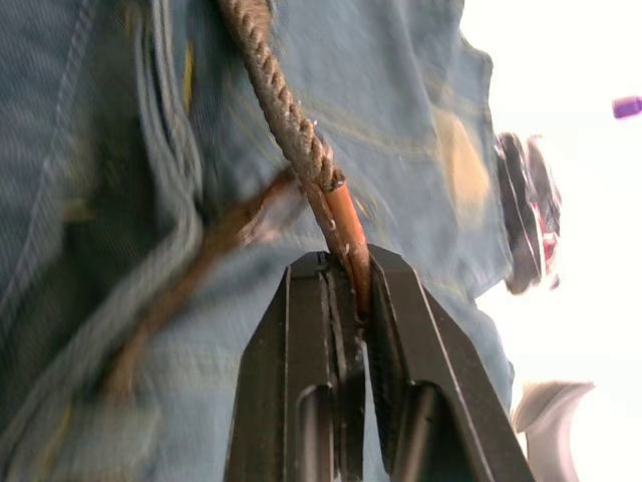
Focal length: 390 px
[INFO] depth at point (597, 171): 53.0 cm
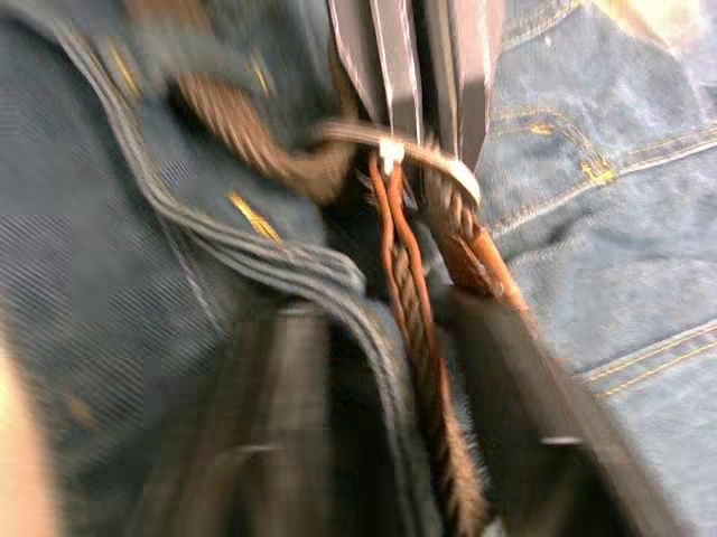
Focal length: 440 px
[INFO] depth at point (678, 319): 18.1 cm
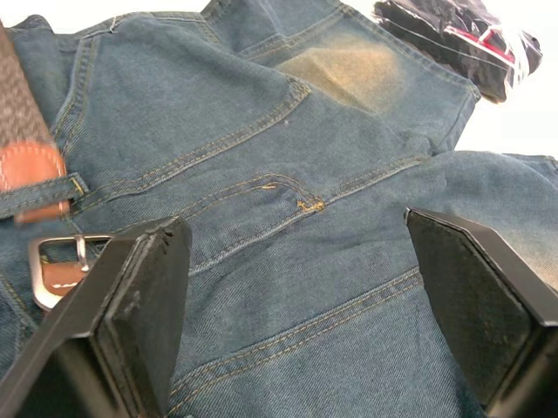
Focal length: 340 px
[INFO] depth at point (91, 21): 29.6 cm
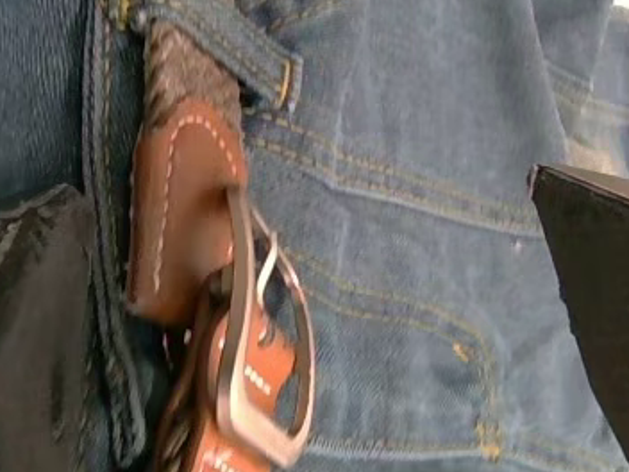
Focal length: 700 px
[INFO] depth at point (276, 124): 16.1 cm
